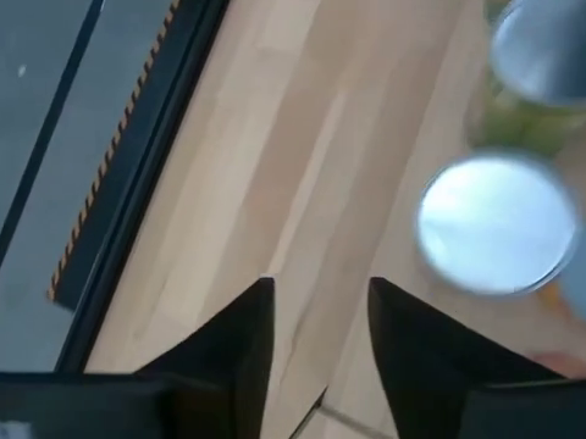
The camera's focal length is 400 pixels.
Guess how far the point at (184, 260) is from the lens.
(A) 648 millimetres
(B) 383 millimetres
(B)
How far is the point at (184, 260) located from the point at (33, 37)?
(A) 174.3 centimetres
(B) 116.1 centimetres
(A)
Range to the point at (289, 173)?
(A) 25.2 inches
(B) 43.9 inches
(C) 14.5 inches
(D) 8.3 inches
(C)
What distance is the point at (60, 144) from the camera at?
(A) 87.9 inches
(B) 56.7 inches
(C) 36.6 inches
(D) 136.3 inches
(B)
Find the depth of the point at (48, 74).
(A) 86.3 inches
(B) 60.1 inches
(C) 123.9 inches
(B)
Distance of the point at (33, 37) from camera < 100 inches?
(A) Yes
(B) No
(A)
